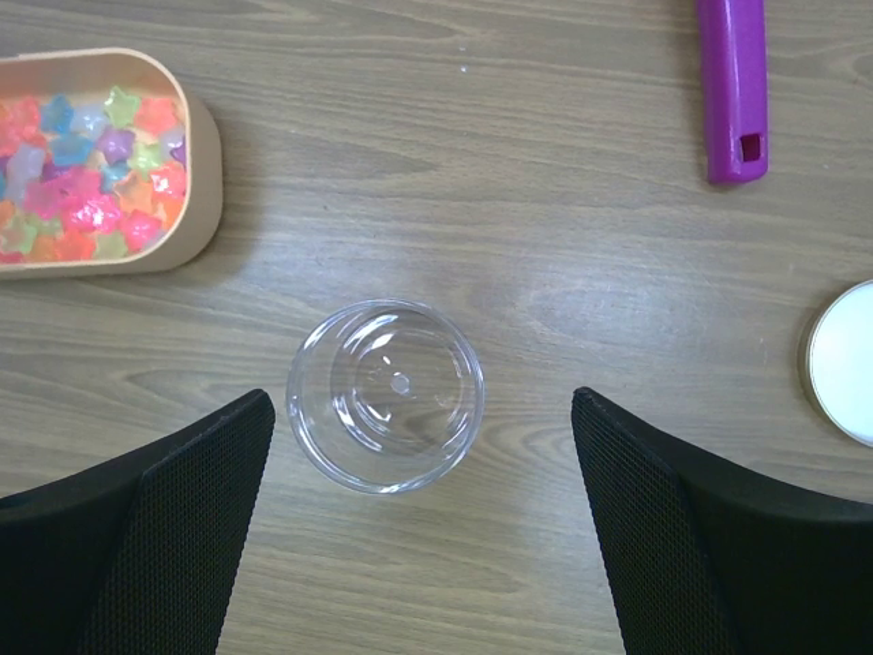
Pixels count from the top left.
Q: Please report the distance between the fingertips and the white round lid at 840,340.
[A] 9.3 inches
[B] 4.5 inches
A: A
